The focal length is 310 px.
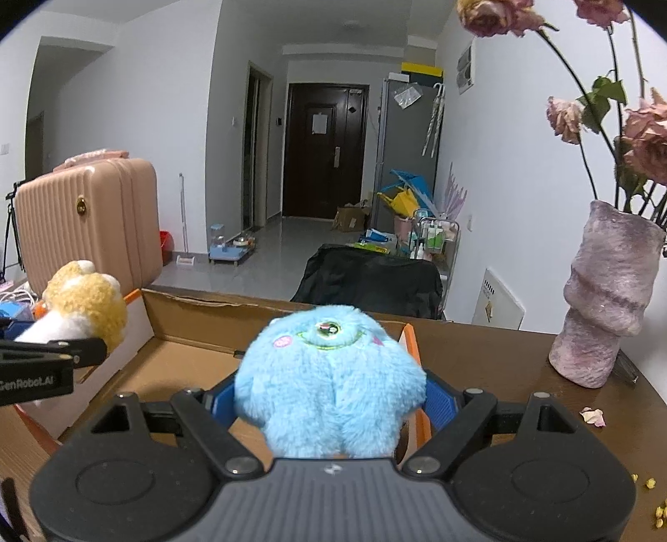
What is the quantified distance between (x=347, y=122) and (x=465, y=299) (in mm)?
3598

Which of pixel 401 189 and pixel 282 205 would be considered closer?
pixel 401 189

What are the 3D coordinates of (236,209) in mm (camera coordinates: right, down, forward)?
(-1075, -1001, 3175)

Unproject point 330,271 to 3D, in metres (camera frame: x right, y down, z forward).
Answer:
(-0.016, -0.109, 1.146)

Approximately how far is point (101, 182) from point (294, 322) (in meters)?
0.378

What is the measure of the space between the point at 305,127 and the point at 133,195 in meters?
4.418

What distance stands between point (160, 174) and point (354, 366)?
3019 mm

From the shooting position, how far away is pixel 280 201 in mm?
4646

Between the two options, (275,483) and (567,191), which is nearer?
(275,483)

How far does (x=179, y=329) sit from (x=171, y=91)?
2.813 metres

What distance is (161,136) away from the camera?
86.80 inches

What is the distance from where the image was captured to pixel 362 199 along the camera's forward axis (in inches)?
177.18

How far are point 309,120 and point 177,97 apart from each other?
2.388 m

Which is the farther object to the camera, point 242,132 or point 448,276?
point 242,132

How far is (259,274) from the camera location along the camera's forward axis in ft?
8.590

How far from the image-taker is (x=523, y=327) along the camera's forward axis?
898 mm

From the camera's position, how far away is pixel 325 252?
114.6 centimetres

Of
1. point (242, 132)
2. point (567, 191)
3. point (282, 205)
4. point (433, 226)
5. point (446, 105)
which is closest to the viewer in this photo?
point (567, 191)

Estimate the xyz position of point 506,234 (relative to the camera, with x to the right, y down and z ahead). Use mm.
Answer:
(701, -270, 1106)

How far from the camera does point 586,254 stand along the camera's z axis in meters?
0.295

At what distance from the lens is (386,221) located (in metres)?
2.812

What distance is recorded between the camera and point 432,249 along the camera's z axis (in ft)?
5.644

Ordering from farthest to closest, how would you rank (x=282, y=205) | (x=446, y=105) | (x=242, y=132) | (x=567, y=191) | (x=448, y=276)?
(x=282, y=205)
(x=242, y=132)
(x=446, y=105)
(x=448, y=276)
(x=567, y=191)
